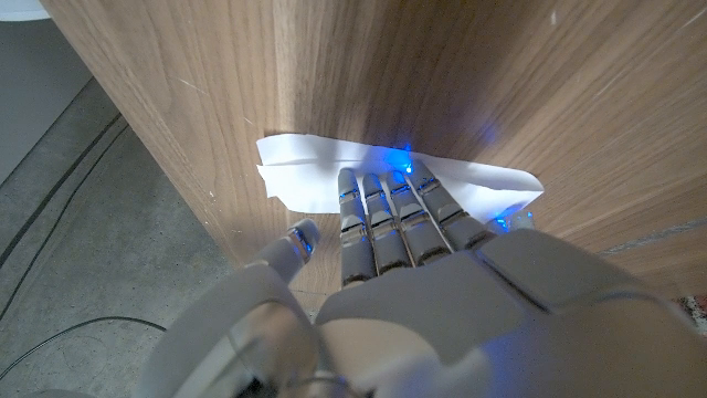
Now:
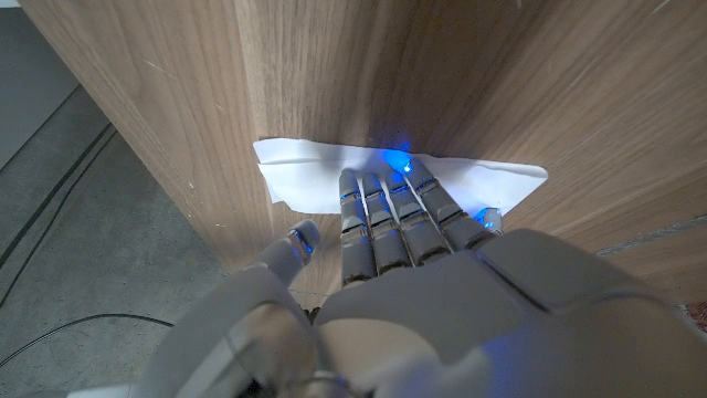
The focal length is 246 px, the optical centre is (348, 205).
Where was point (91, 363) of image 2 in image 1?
[104, 368]
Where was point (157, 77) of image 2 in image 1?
[189, 94]
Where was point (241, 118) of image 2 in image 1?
[269, 131]
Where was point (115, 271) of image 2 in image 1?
[124, 276]
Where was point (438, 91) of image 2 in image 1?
[467, 102]
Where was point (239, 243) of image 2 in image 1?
[254, 248]
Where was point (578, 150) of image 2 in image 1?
[600, 154]
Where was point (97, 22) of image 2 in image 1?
[135, 44]
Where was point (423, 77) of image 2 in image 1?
[454, 90]
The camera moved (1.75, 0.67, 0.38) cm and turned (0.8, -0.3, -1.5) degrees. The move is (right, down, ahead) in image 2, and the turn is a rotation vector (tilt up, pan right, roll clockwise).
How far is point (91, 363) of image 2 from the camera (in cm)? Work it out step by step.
Match in image 1: (104, 368)
Lens distortion: small, but non-square pixels can throw off triangulation
Depth ≈ 55.0 cm
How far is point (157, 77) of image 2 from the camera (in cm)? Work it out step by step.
Match in image 1: (189, 94)
Lens distortion: small, but non-square pixels can throw off triangulation
Depth ≈ 13.2 cm
